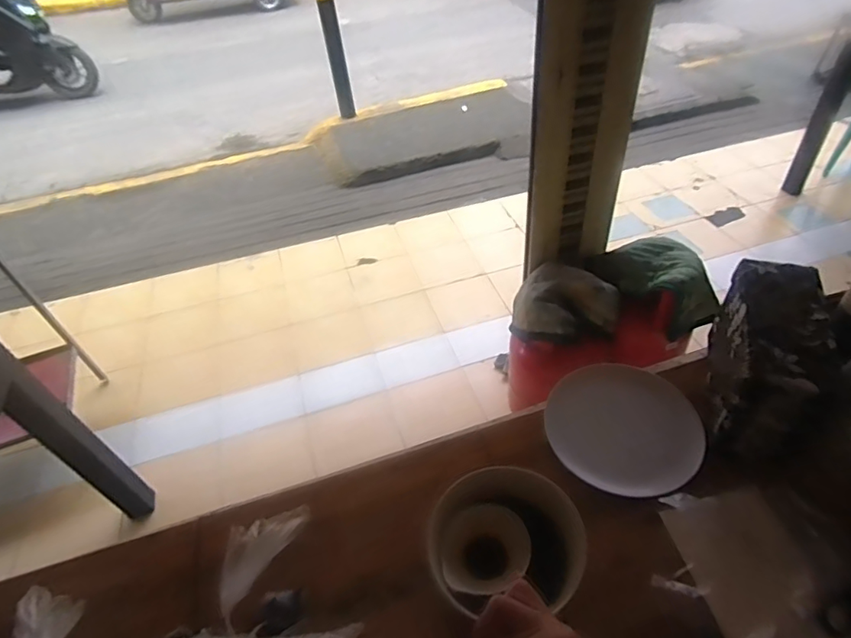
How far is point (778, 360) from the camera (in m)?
0.649
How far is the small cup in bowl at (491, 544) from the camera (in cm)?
60.5
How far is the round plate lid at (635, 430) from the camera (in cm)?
72.4
